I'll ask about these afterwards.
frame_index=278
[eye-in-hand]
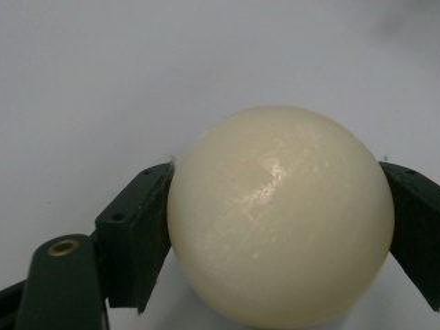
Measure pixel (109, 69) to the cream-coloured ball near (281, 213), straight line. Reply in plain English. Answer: The distance is about 5.6 inches.
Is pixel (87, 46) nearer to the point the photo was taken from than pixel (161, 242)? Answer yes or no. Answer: no
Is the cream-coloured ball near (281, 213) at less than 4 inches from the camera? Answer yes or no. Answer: yes
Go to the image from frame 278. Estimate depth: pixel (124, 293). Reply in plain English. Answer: Estimated at 2.8 inches.
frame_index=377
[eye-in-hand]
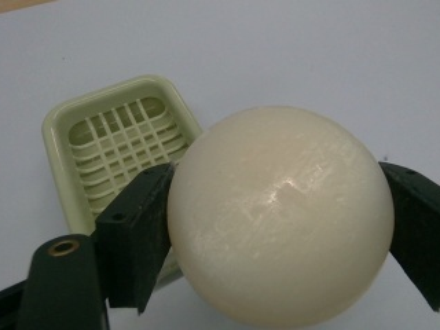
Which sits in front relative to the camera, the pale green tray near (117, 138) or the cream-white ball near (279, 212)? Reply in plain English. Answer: The cream-white ball is the nearer one.
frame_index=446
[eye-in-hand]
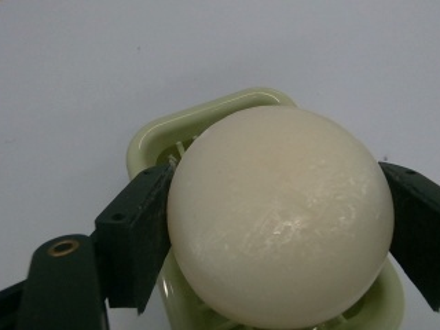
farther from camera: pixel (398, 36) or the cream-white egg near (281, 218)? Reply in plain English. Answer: My answer is pixel (398, 36).
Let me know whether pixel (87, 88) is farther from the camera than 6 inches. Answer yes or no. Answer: yes
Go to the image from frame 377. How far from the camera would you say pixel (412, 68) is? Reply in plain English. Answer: The depth is 9.9 inches.
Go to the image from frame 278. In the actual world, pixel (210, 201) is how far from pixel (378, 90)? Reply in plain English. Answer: 5.1 inches or so.
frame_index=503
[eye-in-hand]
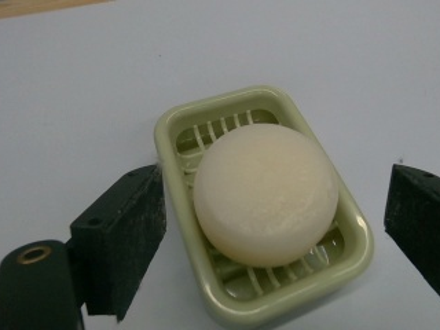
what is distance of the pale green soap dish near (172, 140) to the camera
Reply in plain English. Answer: Close to 6.8 inches.
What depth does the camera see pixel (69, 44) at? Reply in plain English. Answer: Pixel (69, 44) sits about 10.1 inches away.
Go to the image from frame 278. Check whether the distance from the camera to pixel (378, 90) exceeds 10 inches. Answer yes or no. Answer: no
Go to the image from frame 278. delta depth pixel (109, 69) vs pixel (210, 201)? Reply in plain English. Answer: Just about 3.7 inches.
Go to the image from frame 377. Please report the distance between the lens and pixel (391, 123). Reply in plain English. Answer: That's 8.7 inches.
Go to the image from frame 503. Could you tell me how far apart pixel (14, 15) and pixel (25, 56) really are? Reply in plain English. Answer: It comes to 2.3 inches.
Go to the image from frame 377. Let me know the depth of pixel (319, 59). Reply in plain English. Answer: 10.2 inches from the camera.
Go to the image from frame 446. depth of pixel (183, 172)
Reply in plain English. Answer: That's 3.4 inches.
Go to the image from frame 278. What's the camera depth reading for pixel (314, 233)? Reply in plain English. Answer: Around 2.7 inches.
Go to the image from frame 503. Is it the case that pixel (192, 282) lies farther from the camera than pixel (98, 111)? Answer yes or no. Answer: no
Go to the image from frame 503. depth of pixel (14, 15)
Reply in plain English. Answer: Close to 10.9 inches.
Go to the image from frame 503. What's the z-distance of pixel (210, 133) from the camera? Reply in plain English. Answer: Its depth is about 7.3 inches.
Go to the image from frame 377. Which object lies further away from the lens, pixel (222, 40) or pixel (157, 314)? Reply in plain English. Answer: Probably pixel (222, 40).
